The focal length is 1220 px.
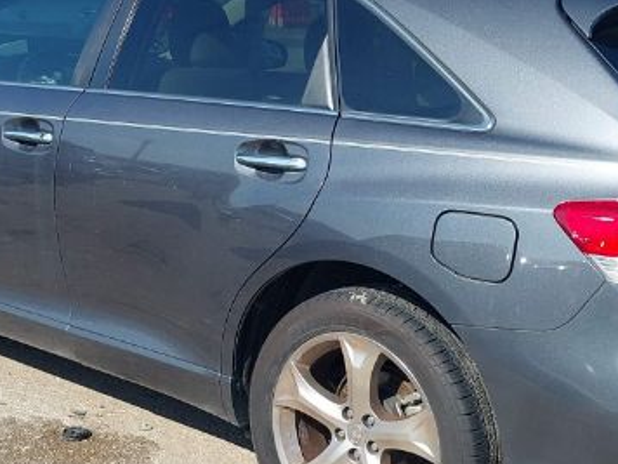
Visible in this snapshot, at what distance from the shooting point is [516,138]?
3.21 m

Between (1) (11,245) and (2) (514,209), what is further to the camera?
(1) (11,245)

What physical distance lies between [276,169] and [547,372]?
1.04 m

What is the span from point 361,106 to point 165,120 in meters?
0.73

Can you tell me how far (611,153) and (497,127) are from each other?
33 centimetres

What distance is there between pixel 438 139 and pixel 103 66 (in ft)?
4.75

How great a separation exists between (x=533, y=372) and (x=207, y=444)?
172cm

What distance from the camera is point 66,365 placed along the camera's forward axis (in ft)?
17.1

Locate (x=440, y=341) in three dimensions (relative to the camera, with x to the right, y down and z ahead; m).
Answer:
(0.35, 0.29, 3.29)

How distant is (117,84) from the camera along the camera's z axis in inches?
165

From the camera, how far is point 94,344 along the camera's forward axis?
422 centimetres

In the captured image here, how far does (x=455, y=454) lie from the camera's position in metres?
3.26

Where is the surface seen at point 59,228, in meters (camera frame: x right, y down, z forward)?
(-0.86, -0.01, 4.23)

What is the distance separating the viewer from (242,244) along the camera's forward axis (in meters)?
3.69

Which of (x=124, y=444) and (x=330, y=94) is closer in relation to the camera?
(x=330, y=94)

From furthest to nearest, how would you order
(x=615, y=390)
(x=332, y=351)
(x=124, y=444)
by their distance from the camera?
(x=124, y=444) > (x=332, y=351) > (x=615, y=390)

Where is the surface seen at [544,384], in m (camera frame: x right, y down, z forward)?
(0.60, 0.39, 3.09)

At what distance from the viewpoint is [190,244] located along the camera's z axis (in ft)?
12.6

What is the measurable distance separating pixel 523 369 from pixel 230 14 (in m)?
1.61

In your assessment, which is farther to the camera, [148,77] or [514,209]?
[148,77]

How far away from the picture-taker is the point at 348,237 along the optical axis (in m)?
3.42

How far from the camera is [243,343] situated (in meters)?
3.85

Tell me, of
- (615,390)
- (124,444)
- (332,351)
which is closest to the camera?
(615,390)
